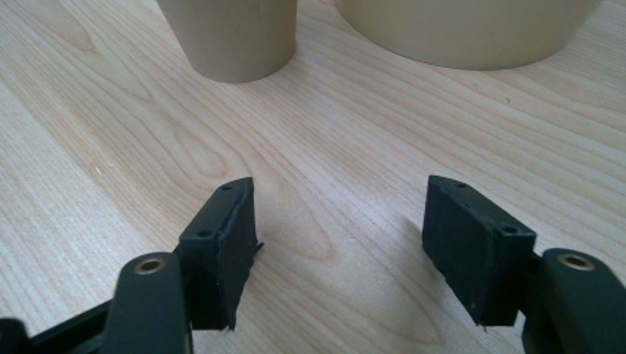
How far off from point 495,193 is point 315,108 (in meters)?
0.078

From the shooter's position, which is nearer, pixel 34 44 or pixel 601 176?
pixel 601 176

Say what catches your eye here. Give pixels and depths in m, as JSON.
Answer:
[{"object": "cup", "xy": [228, 37], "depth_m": 0.126}]

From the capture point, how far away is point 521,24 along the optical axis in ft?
0.430

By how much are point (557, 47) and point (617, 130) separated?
0.157 feet

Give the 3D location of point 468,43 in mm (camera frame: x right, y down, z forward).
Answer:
(68, -58, 139)

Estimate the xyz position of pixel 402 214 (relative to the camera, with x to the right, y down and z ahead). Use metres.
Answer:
(0.032, 0.013, 0.113)

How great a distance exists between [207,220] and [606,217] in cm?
13.3

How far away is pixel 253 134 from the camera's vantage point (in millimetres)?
132

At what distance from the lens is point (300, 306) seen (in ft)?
0.320

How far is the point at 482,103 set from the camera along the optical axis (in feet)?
0.460

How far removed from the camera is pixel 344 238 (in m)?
0.109

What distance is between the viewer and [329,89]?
14.5cm

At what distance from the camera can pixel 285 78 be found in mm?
149

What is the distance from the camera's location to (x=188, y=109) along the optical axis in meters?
0.139

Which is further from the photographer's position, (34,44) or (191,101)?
(34,44)

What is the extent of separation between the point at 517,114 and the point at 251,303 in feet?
0.429

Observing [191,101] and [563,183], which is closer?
[563,183]
